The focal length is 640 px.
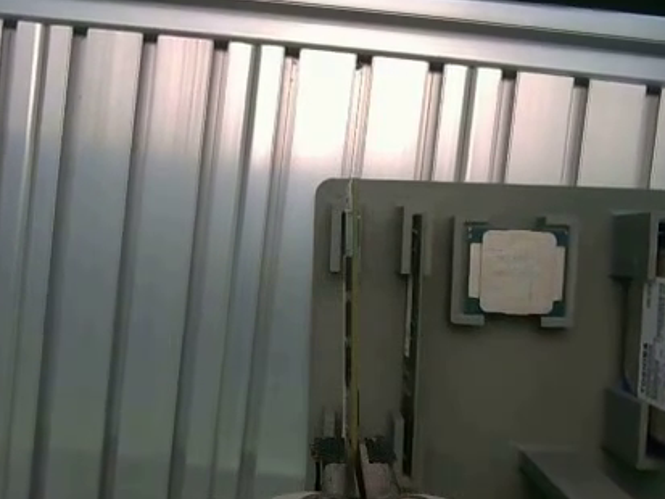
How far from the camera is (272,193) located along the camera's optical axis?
34.7 cm

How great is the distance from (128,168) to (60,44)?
0.08m

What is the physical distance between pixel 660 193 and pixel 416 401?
0.564 feet

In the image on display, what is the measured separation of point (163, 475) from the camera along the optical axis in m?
0.34

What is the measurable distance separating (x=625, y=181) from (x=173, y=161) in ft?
0.81

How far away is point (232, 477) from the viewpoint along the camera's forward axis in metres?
0.34

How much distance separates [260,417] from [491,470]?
0.13 metres

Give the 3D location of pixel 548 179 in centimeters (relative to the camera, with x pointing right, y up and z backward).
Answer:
(11.7, 3.8, -34.9)

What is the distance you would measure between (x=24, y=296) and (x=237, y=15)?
19.5 centimetres

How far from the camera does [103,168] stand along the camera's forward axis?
0.35 meters

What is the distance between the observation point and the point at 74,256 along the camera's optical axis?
1.133 feet

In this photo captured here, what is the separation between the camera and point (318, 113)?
0.35 m

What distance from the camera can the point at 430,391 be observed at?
0.34m

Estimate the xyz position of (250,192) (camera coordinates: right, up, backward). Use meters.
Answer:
(-0.045, 0.031, -0.347)

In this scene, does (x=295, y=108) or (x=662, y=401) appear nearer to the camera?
(x=662, y=401)

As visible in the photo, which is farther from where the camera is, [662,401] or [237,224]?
[237,224]

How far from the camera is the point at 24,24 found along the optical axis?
0.34m

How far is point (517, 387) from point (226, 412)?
0.16 metres

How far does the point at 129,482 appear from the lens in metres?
0.34

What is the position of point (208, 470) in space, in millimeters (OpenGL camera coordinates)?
(-69, -123, -345)

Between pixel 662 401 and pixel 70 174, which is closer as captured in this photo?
pixel 662 401
